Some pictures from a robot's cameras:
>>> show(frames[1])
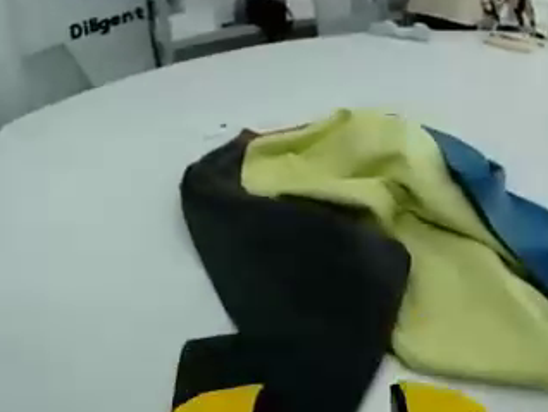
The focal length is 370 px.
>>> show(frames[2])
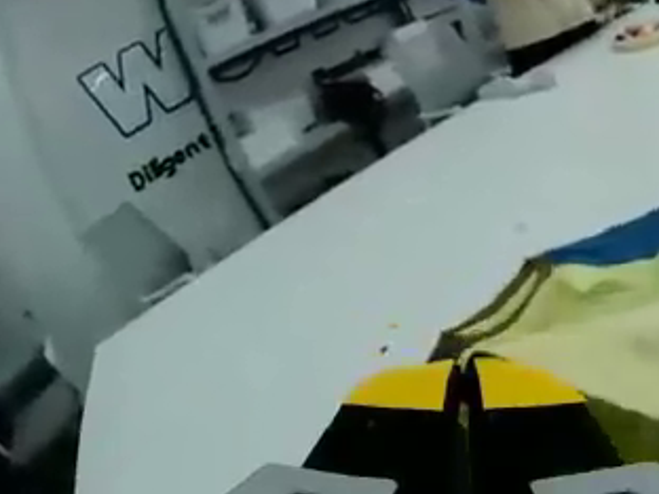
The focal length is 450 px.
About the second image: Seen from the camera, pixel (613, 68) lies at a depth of 84 centimetres.
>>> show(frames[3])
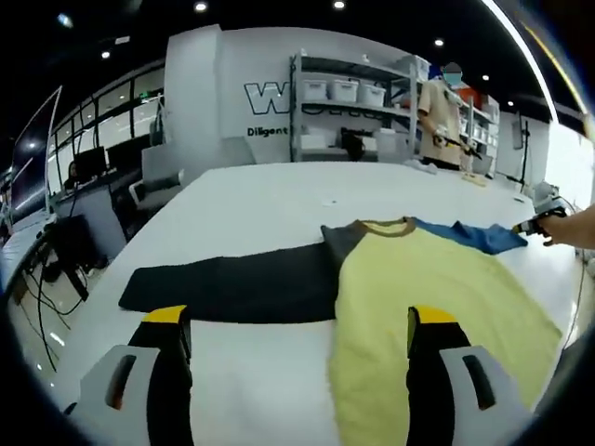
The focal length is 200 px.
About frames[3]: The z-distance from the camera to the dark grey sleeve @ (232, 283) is 23 centimetres.
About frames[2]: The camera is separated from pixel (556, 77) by 99 centimetres.
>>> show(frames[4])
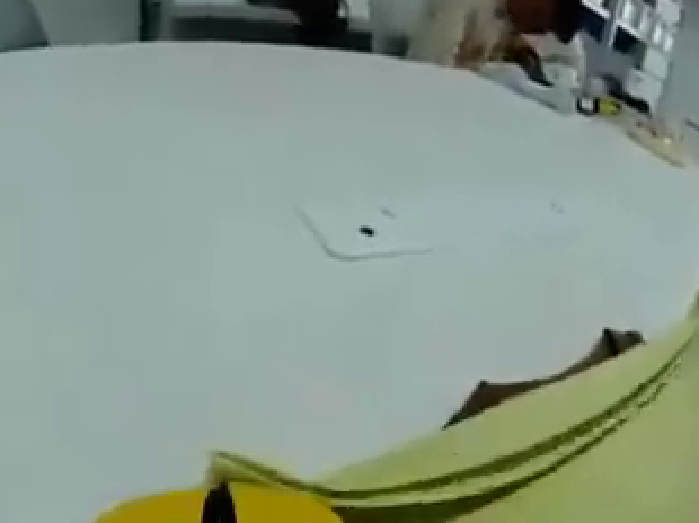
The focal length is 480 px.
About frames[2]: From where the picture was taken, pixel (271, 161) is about 203 centimetres away.
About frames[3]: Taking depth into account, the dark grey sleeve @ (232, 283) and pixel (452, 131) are 168 centimetres apart.
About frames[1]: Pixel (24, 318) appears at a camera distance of 22 centimetres.
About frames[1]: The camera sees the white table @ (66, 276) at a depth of 26 centimetres.
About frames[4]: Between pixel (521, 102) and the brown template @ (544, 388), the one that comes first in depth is the brown template @ (544, 388).
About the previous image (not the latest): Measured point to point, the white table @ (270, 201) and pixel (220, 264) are 26 centimetres apart.
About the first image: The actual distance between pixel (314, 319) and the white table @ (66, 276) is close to 20 centimetres.
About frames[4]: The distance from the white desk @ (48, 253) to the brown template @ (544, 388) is 24 centimetres.
